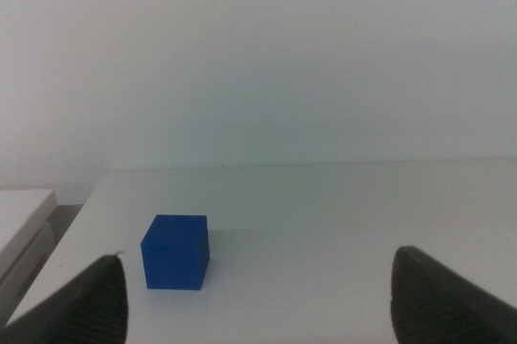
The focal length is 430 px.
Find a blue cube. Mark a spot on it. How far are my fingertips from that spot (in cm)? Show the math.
Where the fingertips would meet: at (263, 277), depth ≈ 11.9 cm
Blue cube: at (175, 250), depth ≈ 38.4 cm
Forward = object depth - fingertip depth = 38.4 - 11.9 = 26.5 cm
Right of the fingertips ≈ -6.9 cm
Down from the fingertips ≈ 4.0 cm
Distance = sqrt(forward^2 + right^2 + down^2) = sqrt(26.5^2 + (-6.9)^2 + 4.0^2) = 27.7 cm
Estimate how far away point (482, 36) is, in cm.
56.4
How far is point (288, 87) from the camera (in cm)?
59.4
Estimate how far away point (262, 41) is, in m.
0.566
